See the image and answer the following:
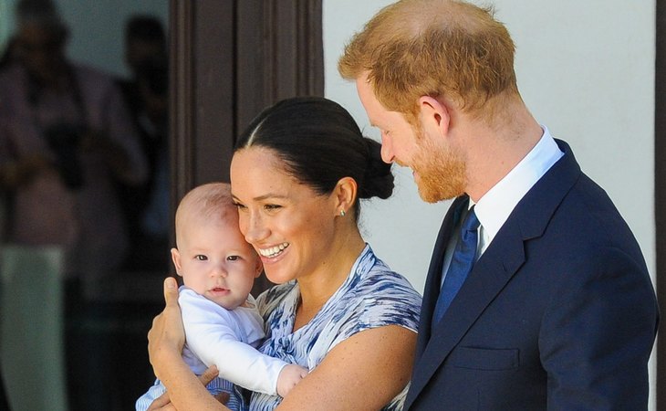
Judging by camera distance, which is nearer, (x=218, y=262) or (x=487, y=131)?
(x=487, y=131)

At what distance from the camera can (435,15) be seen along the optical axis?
371cm

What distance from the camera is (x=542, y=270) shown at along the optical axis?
11.4 ft

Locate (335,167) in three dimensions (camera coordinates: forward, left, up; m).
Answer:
(4.41, 0.00, 0.08)

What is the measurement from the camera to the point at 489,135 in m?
3.68

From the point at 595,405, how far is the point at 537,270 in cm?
34

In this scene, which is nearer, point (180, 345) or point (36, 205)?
point (180, 345)

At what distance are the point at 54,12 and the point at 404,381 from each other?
344 centimetres

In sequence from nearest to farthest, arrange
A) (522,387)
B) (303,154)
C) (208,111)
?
(522,387), (303,154), (208,111)

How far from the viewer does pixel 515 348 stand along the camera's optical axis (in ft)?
11.3

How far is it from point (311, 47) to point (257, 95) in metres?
0.36

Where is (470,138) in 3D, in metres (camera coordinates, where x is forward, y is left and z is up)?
(3.70, -0.23, 0.11)

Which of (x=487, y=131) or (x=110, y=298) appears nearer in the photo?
(x=487, y=131)

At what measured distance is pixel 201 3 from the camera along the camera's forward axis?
6.86 meters

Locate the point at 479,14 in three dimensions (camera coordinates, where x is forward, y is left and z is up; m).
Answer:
(3.75, -0.25, 0.33)

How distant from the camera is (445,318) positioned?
3686 millimetres

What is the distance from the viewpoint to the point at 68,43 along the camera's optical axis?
7.29m

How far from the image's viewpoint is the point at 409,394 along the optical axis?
3787 millimetres

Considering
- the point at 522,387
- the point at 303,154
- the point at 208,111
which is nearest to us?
the point at 522,387

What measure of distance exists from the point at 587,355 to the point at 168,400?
4.96ft

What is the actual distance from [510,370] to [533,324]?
3.5 inches

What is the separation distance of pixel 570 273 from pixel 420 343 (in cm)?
56

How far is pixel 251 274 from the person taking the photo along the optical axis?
483 centimetres
